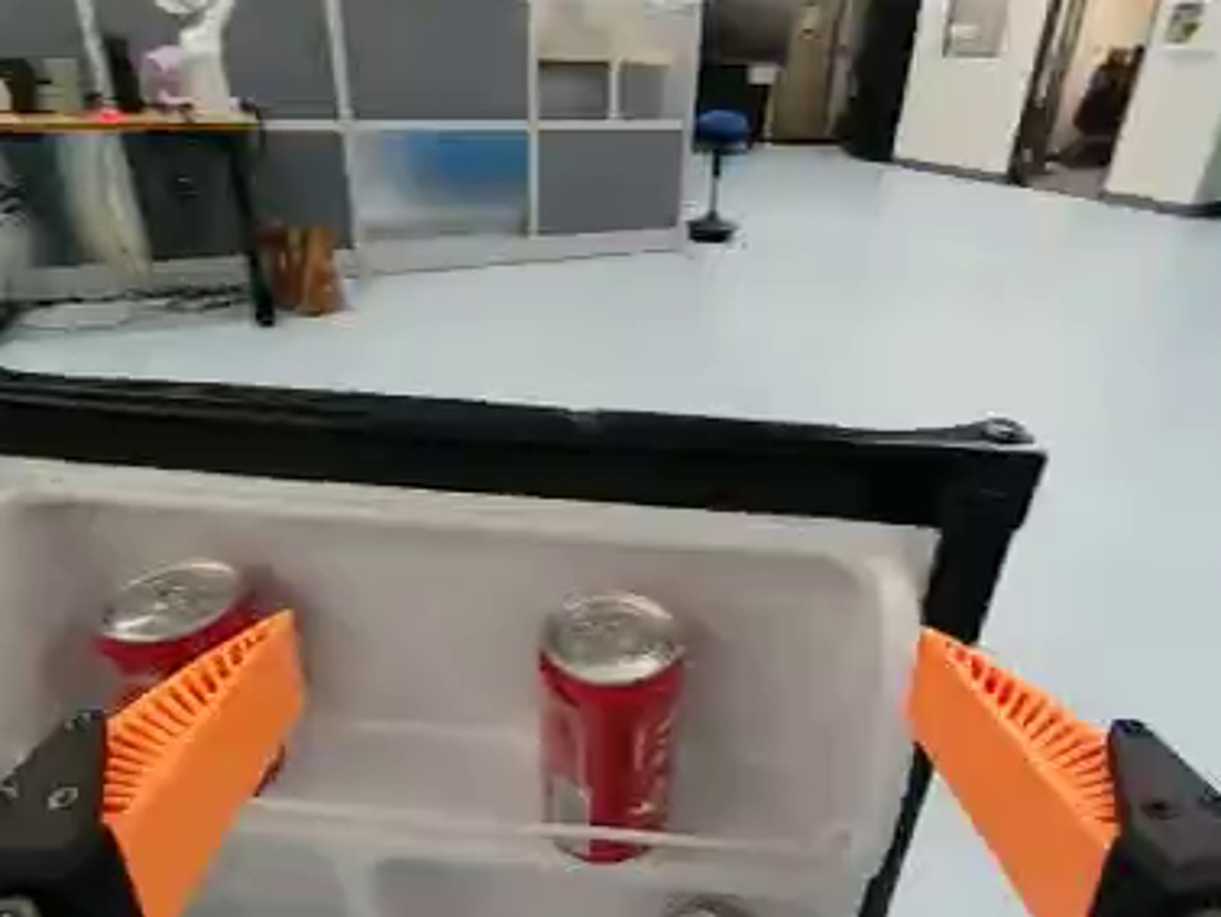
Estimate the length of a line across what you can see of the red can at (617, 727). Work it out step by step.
Actual size ≈ 4.9 cm
Edges: (545, 727), (672, 727)
Size in the image = 672 − 545 = 127 px
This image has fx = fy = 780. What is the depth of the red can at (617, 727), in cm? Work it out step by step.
Depth = focal length × actual size / size in the image = 780 × 4.9 / 127 = 30.1 cm
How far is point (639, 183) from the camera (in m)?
4.146
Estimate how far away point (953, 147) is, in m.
7.877
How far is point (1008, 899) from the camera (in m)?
1.010
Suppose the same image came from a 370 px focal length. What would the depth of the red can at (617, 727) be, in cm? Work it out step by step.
Depth = focal length × actual size / size in the image = 370 × 4.9 / 127 = 14.3 cm
